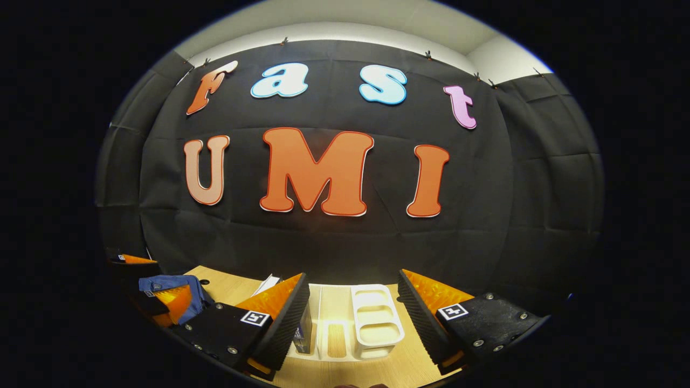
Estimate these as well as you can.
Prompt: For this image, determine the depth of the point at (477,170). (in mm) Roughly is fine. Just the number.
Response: 592

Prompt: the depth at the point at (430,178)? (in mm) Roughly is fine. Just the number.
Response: 575

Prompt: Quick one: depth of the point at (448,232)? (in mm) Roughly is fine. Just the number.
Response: 617

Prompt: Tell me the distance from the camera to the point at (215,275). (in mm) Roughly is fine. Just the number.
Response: 571

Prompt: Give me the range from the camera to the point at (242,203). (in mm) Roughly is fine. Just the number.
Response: 554

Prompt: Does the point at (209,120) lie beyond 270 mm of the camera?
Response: yes

